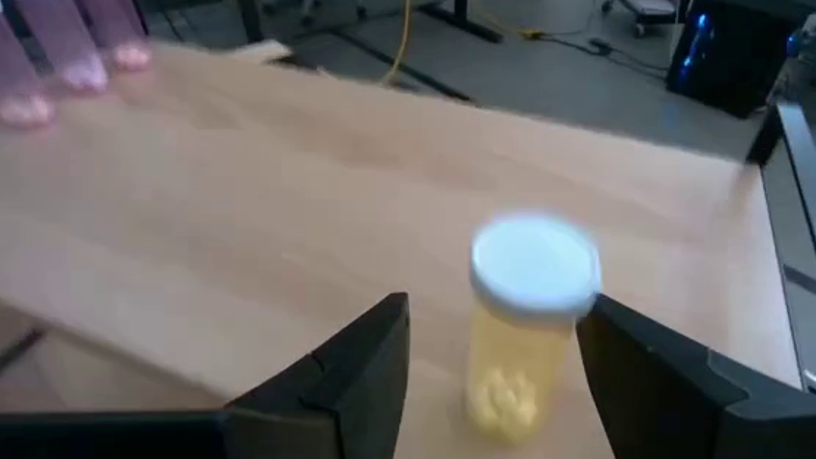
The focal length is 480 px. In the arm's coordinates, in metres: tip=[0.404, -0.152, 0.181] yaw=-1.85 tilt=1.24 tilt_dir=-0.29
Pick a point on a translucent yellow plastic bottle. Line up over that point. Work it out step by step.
Translucent yellow plastic bottle: pixel (527, 330)
Where the gripper would land: (502, 309)
Offset right in the image ≈ 0.004 m
Offset up in the image ≈ -0.012 m
Image right, in the arm's axes = (cos(yaw), sin(yaw)) = (cos(-1.85), sin(-1.85)) = (-0.276, -0.961)
Image up, in the arm's axes = (-sin(yaw), cos(yaw)) = (0.961, -0.276)
Move = offset right · image right + offset up · image up = 0.004 · (-0.276, -0.961) + (-0.012) · (0.961, -0.276) = (-0.013, -0.001) m
New position = tip + move = (0.404, -0.152) + (-0.013, -0.001) = (0.391, -0.153) m
Length of the move = √((-0.013)² + (-0.001)²) = 0.013 m
Lined up before moving (within 0.02 m)? 0.013 < 0.02, so yes
